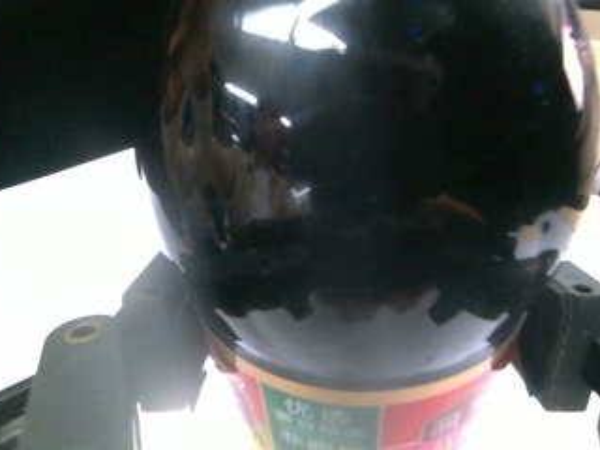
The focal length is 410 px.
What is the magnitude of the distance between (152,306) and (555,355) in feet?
0.25

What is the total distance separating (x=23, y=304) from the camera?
10.22 inches

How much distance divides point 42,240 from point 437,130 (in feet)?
1.14

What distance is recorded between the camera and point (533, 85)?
0.149 feet

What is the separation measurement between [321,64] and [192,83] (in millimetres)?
17

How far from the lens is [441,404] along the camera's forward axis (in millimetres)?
70

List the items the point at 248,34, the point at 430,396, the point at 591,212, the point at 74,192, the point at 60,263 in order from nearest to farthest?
1. the point at 248,34
2. the point at 430,396
3. the point at 60,263
4. the point at 591,212
5. the point at 74,192

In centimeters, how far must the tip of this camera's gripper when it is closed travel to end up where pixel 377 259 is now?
6.2

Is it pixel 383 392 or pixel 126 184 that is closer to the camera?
pixel 383 392

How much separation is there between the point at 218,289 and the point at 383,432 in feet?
0.13

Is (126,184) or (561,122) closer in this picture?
(561,122)

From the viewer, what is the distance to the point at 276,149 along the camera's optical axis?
47 mm

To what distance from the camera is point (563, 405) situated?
7.8 cm

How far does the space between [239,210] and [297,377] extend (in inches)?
1.19

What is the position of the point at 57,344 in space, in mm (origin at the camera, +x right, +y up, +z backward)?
(-38, -19, -64)

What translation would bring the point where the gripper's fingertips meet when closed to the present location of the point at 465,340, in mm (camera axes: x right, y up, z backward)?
(14, -11, 51)

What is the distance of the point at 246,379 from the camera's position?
73mm

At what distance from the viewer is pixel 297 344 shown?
60 mm

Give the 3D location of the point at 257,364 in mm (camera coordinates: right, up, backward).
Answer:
(-7, -23, -67)

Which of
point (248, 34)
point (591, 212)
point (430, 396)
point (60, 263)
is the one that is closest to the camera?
point (248, 34)

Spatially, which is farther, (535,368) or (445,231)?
(535,368)

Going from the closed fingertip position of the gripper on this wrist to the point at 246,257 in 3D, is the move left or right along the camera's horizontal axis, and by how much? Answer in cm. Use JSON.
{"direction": "left", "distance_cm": 1.8}

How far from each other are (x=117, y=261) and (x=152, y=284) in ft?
0.75

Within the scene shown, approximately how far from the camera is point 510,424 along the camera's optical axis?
173mm

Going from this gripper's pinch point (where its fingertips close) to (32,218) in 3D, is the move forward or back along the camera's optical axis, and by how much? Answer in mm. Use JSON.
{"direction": "forward", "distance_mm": 234}

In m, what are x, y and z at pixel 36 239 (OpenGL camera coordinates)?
(-0.205, -0.011, -0.319)

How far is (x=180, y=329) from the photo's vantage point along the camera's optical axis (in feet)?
0.26
